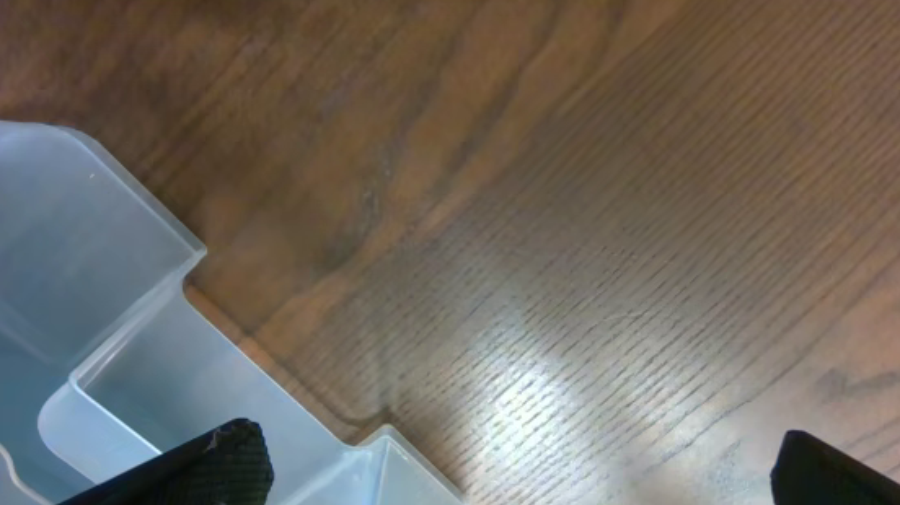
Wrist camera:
How far in the gripper's pointing direction does the container seen at (124, 377) lie beyond the fingertips?
A) 10.2 centimetres
B) 6.8 centimetres

A)

For alignment with the container seen at (124, 377), would you move the gripper left or right?
A) right
B) left

B)

